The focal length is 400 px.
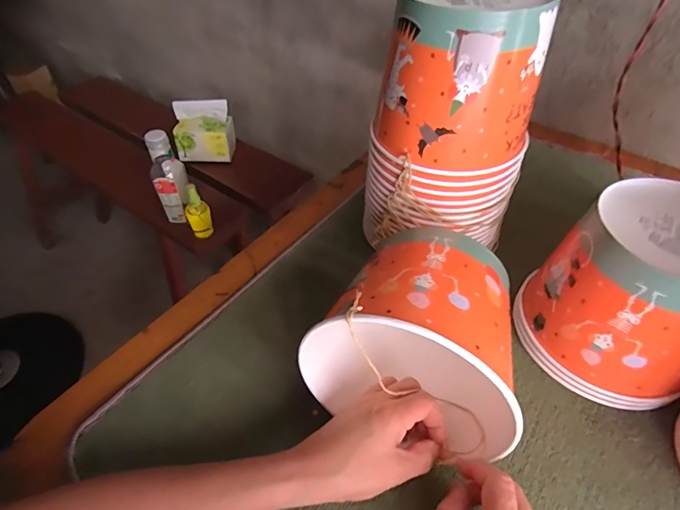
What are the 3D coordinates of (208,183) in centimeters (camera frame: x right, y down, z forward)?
(-32.2, -17.4, 96.2)

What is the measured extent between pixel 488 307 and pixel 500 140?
168mm

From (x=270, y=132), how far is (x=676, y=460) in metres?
1.129

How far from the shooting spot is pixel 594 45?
0.638 meters

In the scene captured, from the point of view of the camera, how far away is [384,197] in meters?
0.445

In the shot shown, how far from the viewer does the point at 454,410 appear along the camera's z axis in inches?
14.19

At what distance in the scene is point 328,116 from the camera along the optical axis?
3.260 feet

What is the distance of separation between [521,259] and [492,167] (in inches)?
9.84

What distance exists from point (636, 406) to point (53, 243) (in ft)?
5.295

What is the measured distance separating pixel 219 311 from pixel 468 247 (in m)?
0.277

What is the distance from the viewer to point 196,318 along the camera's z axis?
1.474 ft

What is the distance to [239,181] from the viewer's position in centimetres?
97.7

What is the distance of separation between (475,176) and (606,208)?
0.110 metres

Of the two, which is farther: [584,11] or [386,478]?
[584,11]

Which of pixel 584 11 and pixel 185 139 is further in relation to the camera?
pixel 185 139

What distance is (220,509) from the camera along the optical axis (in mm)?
279

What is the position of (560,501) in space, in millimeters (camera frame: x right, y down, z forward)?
(175, 197, 334)

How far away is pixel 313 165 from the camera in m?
1.086

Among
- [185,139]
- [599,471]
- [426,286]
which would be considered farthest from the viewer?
[185,139]

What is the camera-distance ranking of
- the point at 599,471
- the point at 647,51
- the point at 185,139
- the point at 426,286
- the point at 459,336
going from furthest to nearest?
the point at 185,139, the point at 647,51, the point at 599,471, the point at 426,286, the point at 459,336

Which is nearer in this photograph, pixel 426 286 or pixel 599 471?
pixel 426 286

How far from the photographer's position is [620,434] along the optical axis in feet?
1.223

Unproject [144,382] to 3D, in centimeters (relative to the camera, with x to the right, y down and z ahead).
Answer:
(-19.8, 12.8, 39.5)
